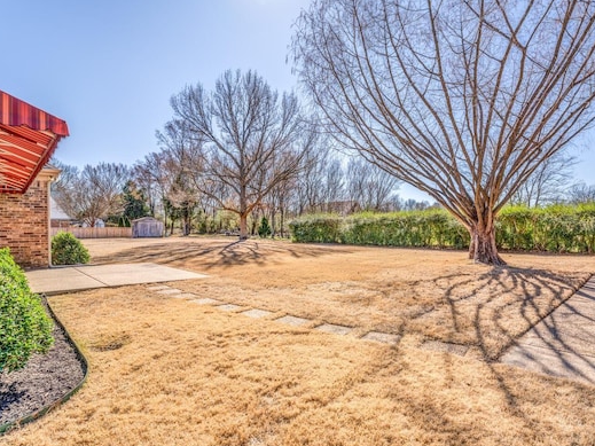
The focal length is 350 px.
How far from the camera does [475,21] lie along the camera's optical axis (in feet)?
22.7

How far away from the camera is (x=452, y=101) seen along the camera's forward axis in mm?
8619

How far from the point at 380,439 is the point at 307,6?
357 inches

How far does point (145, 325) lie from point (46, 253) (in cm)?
754

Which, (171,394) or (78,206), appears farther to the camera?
(78,206)

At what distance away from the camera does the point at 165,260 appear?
1099cm

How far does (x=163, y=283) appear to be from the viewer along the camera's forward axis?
689cm

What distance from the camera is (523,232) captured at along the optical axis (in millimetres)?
12600

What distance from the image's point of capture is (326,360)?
2851mm

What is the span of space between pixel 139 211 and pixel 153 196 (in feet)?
7.95

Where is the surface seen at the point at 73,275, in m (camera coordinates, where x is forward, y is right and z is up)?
(7.95, -4.97, -1.18)

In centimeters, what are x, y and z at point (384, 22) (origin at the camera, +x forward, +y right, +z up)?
(754, 192, 440)

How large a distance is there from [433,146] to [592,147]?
430 centimetres

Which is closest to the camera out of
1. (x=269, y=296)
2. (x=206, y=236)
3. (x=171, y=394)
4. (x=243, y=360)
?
(x=171, y=394)

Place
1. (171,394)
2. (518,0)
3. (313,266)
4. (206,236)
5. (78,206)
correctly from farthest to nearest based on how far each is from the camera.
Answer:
(78,206) → (206,236) → (313,266) → (518,0) → (171,394)

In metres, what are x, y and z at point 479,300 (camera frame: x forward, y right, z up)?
(4.86, 2.65, -1.13)

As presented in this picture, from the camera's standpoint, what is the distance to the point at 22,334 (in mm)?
2524

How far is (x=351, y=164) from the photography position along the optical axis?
36.0 m

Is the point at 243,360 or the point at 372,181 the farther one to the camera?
the point at 372,181

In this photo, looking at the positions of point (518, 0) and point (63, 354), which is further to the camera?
point (518, 0)

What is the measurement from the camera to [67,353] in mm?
3274

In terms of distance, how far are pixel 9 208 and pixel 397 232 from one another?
46.9 feet

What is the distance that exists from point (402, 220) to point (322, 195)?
65.9 feet
